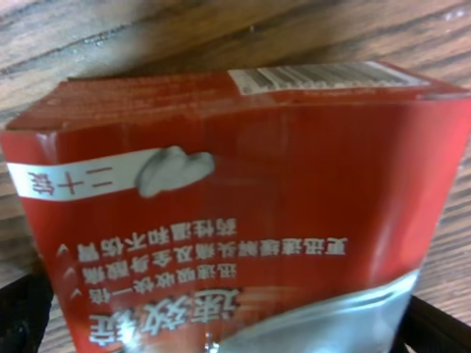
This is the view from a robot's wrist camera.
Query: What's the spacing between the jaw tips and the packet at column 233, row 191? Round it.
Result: 5 cm.
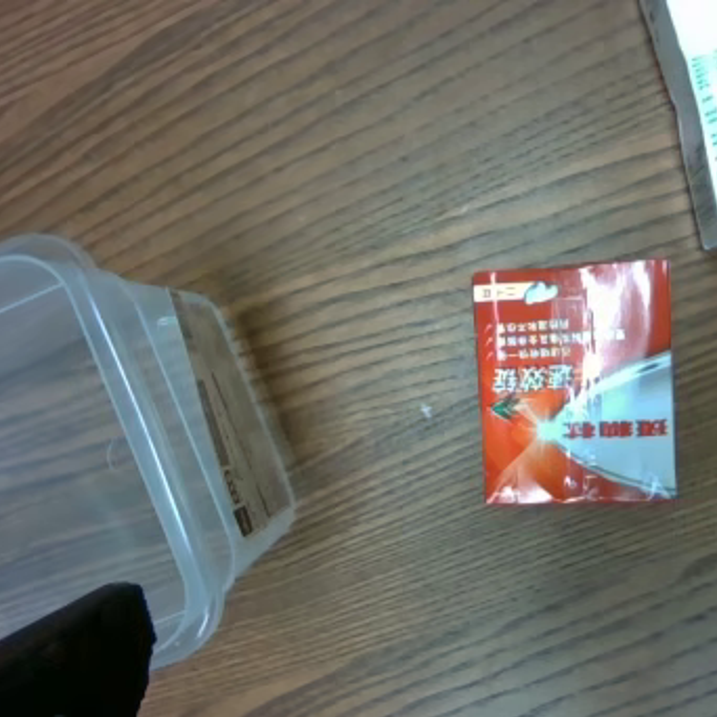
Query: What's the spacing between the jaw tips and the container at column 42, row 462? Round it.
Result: 29 cm.
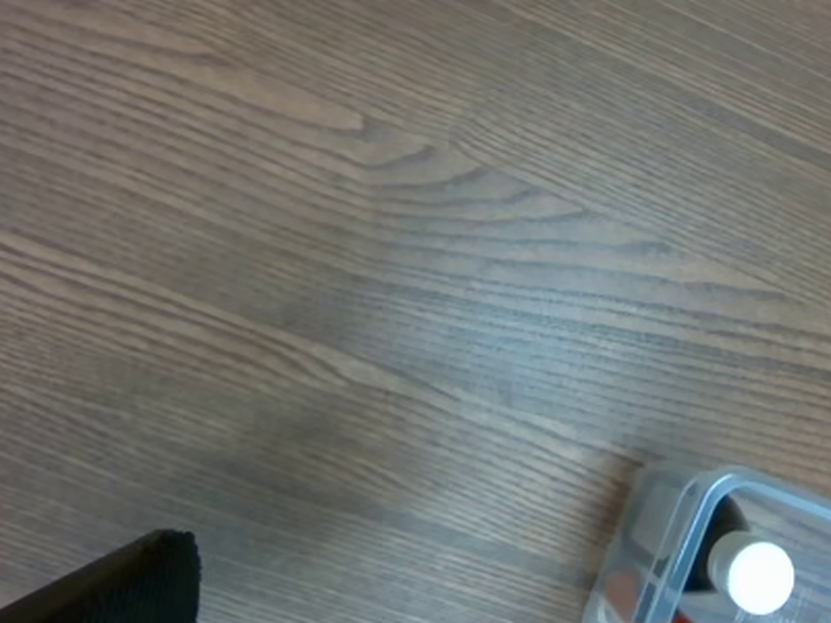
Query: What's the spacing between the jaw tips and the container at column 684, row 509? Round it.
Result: 25 cm.
